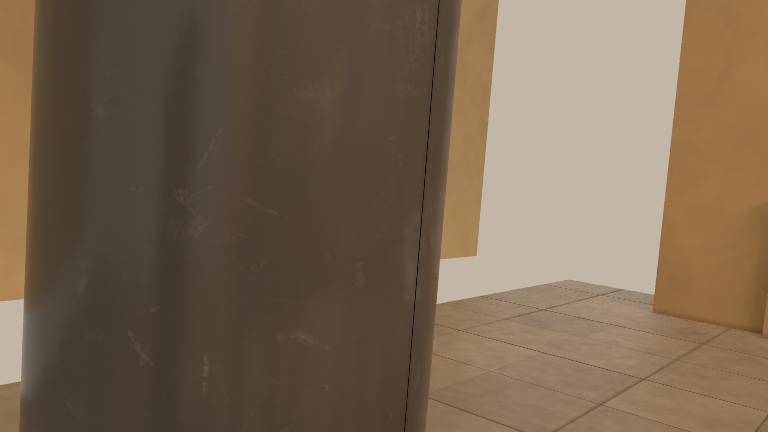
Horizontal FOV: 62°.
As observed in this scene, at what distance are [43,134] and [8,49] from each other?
371.4cm

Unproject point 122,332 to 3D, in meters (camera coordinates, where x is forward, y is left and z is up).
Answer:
(0.175, 0.072, -0.032)

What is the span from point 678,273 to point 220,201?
15.408 ft

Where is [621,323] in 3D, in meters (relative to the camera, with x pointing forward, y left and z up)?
(4.041, -1.512, -0.684)

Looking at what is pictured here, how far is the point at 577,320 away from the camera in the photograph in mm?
4030

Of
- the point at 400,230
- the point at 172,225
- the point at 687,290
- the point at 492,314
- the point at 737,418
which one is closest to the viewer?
the point at 172,225

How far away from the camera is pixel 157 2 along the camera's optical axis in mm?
168

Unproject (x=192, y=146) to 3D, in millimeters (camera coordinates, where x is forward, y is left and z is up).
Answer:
(170, 51, 19)

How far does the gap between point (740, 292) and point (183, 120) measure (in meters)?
4.636

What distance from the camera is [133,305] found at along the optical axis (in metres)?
0.174

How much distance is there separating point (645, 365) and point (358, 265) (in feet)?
10.741

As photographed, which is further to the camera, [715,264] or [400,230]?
[715,264]

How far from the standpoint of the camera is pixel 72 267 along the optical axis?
0.595ft

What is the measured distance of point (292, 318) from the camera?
17.9 cm

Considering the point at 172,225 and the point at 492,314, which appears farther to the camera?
the point at 492,314

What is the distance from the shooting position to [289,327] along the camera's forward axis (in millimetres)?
179

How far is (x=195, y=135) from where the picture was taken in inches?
6.68

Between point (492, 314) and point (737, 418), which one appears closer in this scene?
point (737, 418)

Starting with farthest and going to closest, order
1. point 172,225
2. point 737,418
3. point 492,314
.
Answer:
1. point 492,314
2. point 737,418
3. point 172,225

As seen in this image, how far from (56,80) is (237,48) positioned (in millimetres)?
58

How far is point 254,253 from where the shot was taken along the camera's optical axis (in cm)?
17.4

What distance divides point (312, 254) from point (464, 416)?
222.5cm

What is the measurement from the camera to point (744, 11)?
13.451 feet
